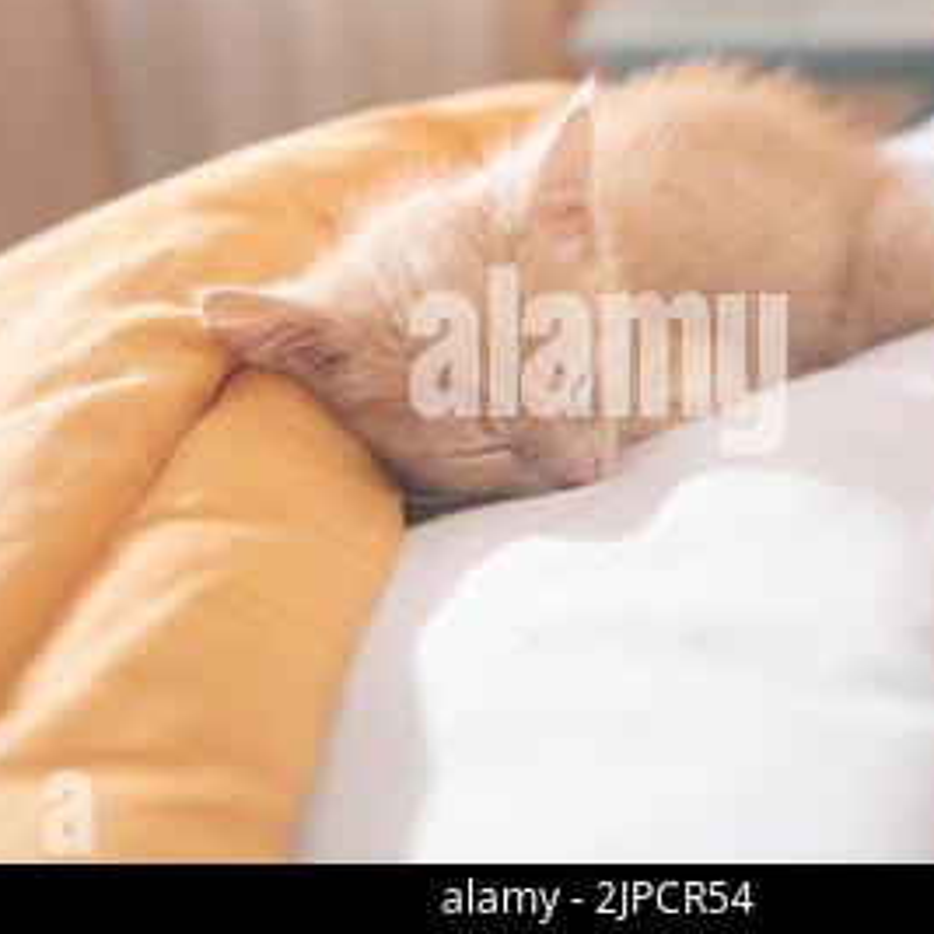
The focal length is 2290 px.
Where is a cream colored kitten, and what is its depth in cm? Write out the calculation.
Location: (592, 239)
Opposite edges: (243, 358), (900, 183)
Apparent size = √((900 − 243)² + (358 − 183)²) = 680 px
Actual size ≈ 23.0 cm
Depth = focal length × actual size / apparent size = 2290 × 23.0 / 680 = 77.5 cm
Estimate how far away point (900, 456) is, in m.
0.602
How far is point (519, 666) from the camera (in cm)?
54.0
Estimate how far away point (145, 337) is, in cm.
63.6
